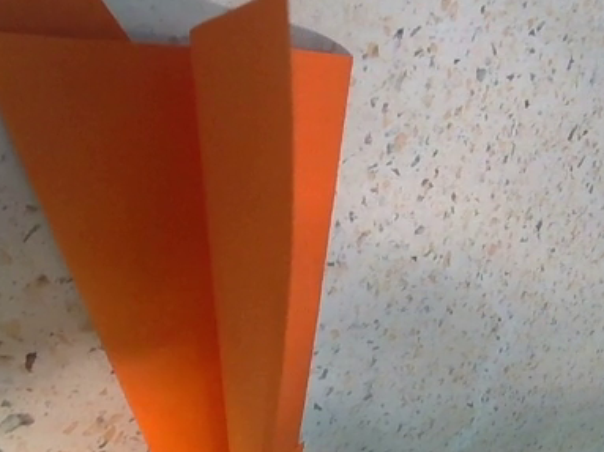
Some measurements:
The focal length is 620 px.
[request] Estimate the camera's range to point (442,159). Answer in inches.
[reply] Roughly 6.6 in.
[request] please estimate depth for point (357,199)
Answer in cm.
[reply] Roughly 14.8 cm.
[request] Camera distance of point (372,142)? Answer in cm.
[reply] Roughly 14.6 cm.
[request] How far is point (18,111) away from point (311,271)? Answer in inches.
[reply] Roughly 2.9 in.
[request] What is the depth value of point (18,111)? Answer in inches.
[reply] Roughly 3.5 in.
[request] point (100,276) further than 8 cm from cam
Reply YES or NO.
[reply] YES.
